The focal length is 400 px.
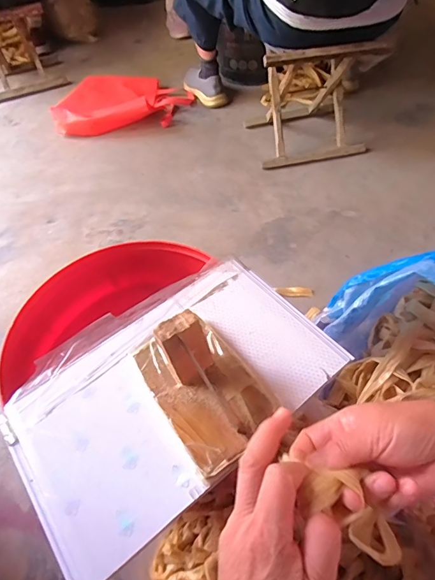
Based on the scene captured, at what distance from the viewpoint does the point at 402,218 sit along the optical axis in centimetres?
102.3

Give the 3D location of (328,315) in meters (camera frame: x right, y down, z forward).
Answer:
(0.195, 0.045, 0.709)

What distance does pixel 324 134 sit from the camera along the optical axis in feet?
4.099

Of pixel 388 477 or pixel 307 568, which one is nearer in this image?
pixel 307 568

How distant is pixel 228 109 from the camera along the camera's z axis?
4.607 ft

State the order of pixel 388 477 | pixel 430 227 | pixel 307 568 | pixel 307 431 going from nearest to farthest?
pixel 307 568
pixel 388 477
pixel 307 431
pixel 430 227

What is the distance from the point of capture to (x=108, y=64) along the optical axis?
67.98 inches

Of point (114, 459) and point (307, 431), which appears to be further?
point (114, 459)

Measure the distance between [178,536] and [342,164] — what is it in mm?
1013

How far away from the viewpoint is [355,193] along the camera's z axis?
108.6 centimetres

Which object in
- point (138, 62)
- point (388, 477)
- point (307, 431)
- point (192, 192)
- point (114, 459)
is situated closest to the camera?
point (388, 477)

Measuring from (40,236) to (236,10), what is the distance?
2.536 feet

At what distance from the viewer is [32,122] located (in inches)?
55.83

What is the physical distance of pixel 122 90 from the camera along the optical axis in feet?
4.822

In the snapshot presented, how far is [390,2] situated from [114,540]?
1108 mm

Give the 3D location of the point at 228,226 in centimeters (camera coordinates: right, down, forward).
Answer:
(3.0, -16.8, 106.6)

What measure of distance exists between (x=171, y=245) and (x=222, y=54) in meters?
1.199

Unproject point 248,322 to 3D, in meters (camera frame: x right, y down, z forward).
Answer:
(0.034, 0.036, 0.441)

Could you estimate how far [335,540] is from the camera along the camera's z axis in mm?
245

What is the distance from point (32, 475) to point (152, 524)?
4.83 inches

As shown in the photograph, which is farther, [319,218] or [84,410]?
[319,218]

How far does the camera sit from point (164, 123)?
4.422ft

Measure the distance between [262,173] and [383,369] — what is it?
686 mm
